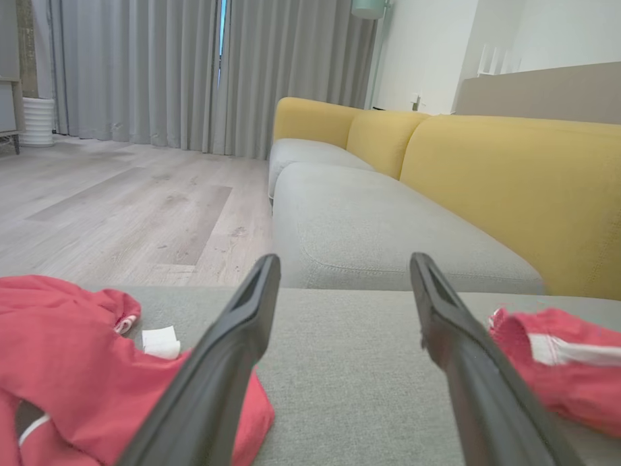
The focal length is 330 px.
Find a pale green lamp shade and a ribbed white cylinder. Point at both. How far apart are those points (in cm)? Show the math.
Pale green lamp shade: at (369, 0), depth ≈ 270.2 cm
Ribbed white cylinder: at (37, 120), depth ≈ 230.7 cm
Gap in the image plane ≈ 269.5 cm
Depth gap = 270.2 − 230.7 = 39.5 cm
Straight-line distance = √(gap in the image plane² + depth gap²) = √(269.5² + 39.5²) = 272.4 cm
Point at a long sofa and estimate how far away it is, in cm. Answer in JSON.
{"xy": [369, 230], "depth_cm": 70.5}
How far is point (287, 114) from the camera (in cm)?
263.4
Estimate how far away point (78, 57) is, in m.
2.807
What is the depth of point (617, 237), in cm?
65.0
